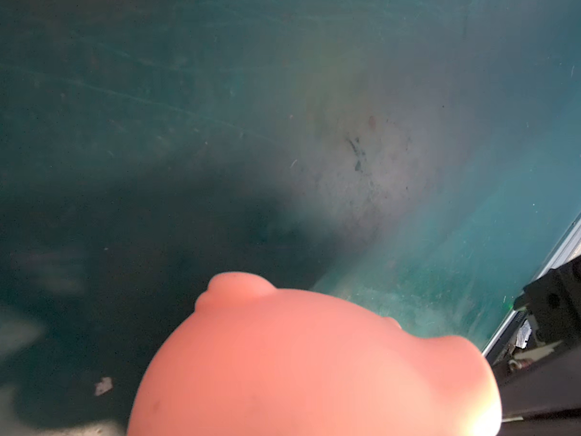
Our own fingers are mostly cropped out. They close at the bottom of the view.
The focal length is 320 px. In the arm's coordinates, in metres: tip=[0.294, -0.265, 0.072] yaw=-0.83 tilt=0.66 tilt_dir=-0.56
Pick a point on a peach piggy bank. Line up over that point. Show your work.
Peach piggy bank: pixel (308, 417)
Spot straight below the gripper: (287, 432)
Error right in the image ≈ -0.006 m (as if seen from straight overhead; perspective puts the point's pixel right of the landing spot)
Error up in the image ≈ 0.020 m
Image right, in the arm's axes = (cos(yaw), sin(yaw)) = (cos(-0.83), sin(-0.83)) = (0.675, -0.738)
Image up, in the arm's axes = (-sin(yaw), cos(yaw)) = (0.738, 0.675)
Move = error right · image right + error up · image up = -0.006 · (0.675, -0.738) + 0.020 · (0.738, 0.675) = (0.011, 0.018) m
Target = tip + move = (0.294, -0.265) + (0.011, 0.018) = (0.305, -0.247) m
Length of the move = √(0.011² + 0.018²) = 0.021 m
Already lined up (within 0.02 m)? 0.021 ≥ 0.02, so no
